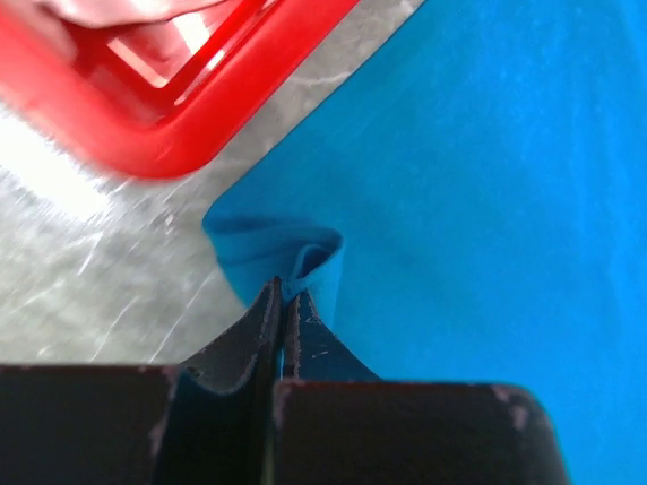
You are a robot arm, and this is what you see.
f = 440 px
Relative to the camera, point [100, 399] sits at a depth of 0.032 meters.
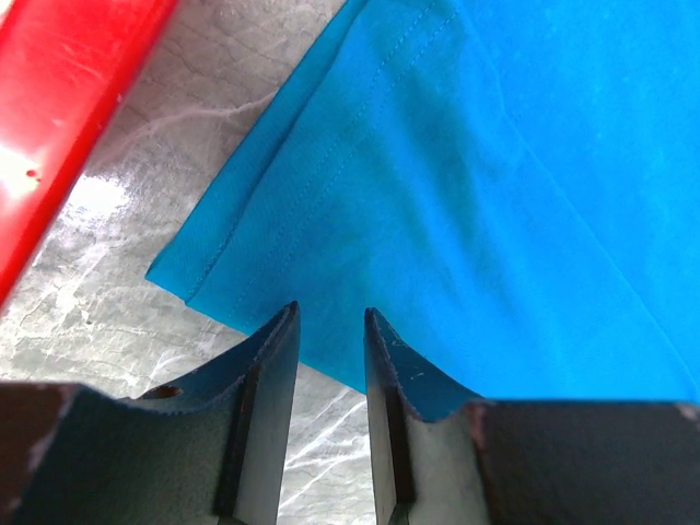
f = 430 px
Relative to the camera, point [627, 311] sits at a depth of 0.224 meters.
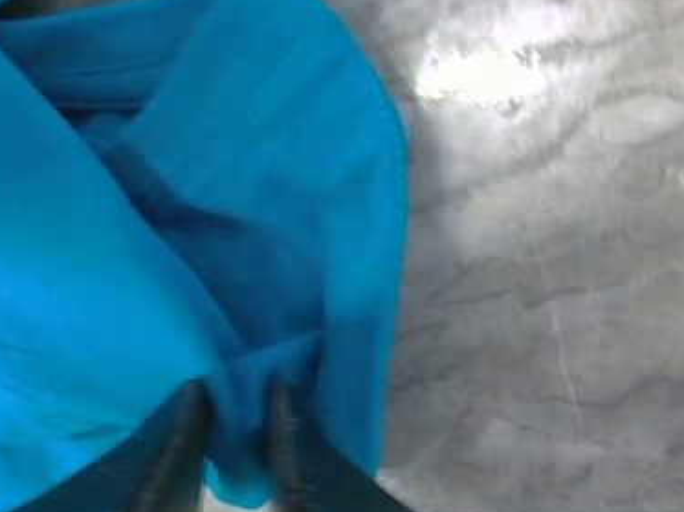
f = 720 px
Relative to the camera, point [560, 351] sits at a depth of 0.138 meters.
